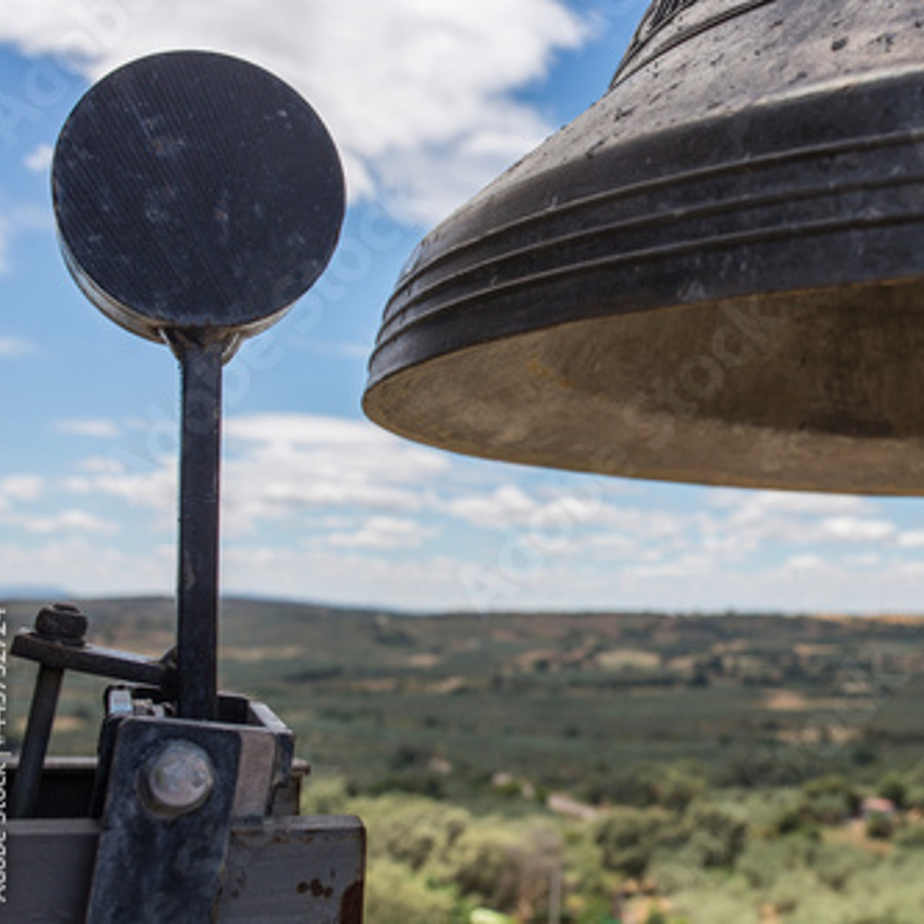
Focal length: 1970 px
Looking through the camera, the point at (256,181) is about 112.2 centimeters away.
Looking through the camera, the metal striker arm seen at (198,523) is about 110.2 centimeters away.
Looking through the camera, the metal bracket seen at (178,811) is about 100.4 centimeters away.
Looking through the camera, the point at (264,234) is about 111.9 centimeters away.
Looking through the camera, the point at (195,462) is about 110.4 centimeters away.
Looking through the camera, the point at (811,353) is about 153.9 centimeters away.
